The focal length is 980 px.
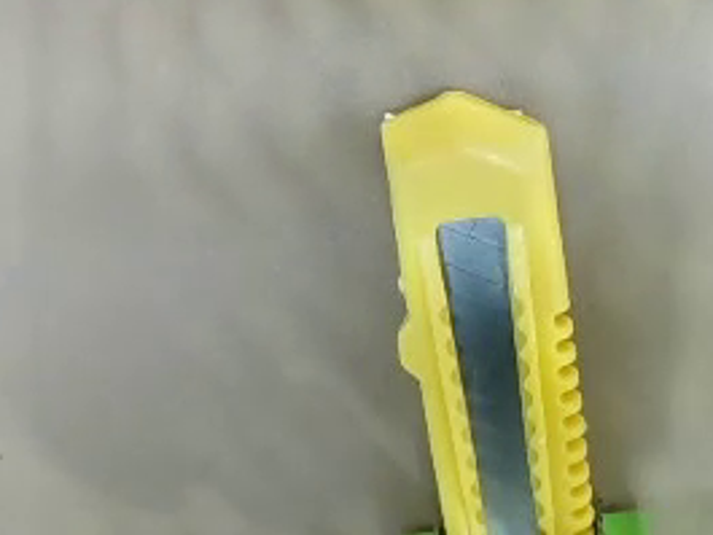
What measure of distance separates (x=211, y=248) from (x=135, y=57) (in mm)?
30

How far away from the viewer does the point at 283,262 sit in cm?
14.3

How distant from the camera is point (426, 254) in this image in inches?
5.13

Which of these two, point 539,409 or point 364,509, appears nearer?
point 539,409

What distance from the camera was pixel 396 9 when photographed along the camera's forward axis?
0.130 meters

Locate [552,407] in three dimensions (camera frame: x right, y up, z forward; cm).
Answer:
(2.7, -1.9, 13.0)

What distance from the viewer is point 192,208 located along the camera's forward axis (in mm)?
142

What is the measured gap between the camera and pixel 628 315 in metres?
0.139

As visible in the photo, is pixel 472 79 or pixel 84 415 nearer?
pixel 472 79

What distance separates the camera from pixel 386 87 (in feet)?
0.439

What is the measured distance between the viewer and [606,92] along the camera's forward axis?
13.0 centimetres

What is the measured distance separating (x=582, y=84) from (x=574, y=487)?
0.056m

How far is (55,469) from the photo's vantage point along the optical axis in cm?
15.9

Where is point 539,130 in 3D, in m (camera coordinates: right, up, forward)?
(0.024, 0.018, 0.126)

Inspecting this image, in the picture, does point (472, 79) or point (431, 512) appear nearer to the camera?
point (472, 79)

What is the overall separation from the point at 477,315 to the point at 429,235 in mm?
13

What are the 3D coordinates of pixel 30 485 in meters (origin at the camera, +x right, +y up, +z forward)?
(-0.057, -0.037, 0.160)

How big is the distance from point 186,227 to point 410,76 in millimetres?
40

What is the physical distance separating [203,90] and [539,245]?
52mm

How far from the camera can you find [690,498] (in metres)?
0.147

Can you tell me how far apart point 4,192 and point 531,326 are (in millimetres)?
82
